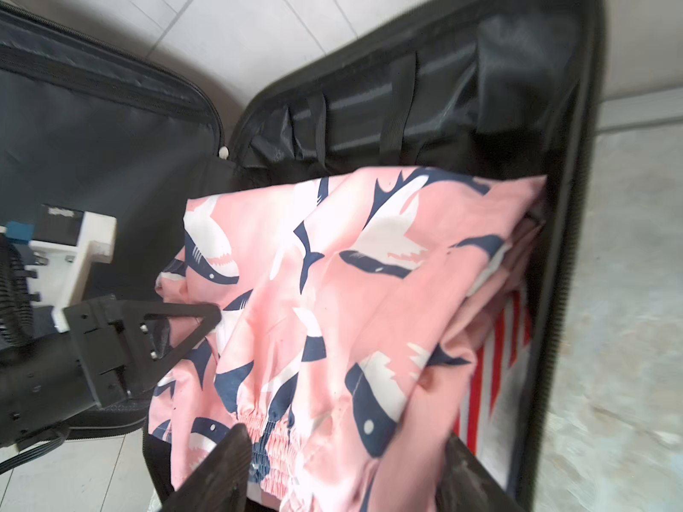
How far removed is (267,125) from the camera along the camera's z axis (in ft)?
1.090

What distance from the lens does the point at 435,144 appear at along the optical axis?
226mm

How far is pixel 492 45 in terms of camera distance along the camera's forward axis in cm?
17.8

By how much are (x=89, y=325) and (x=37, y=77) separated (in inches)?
10.76

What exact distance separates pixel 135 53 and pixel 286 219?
29.8 centimetres

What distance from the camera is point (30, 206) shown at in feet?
0.962

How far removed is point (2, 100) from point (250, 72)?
24.0 cm

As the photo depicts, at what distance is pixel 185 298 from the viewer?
26.6 cm

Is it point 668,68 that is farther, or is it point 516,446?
point 668,68

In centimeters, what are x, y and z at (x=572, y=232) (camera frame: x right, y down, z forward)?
(8.9, -0.8, 11.4)

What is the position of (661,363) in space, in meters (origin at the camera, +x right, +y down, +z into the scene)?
(0.173, 0.054, 0.156)

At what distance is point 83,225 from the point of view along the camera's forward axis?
0.709 ft

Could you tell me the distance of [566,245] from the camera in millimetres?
113

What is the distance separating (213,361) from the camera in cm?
25.2

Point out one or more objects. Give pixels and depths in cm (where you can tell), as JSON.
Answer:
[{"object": "pink shark-print garment", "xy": [360, 288], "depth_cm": 14.2}, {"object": "red-and-white striped cloth", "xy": [502, 350]}]

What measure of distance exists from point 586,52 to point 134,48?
1.388ft

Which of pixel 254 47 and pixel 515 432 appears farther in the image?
pixel 254 47

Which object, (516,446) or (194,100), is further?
(194,100)
